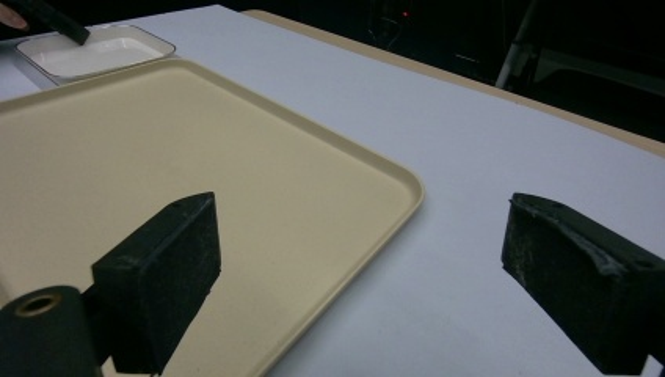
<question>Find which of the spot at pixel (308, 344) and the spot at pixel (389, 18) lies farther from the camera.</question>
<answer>The spot at pixel (389, 18)</answer>
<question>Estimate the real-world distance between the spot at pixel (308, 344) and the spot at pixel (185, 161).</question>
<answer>Around 0.20 m</answer>
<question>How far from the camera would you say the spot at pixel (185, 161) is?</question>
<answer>Around 0.30 m</answer>
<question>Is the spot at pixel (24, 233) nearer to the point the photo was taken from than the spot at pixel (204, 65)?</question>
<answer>Yes</answer>
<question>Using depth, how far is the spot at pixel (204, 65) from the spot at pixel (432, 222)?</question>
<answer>Around 0.38 m</answer>
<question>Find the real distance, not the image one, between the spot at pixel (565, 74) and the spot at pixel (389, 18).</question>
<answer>Around 1.18 m</answer>
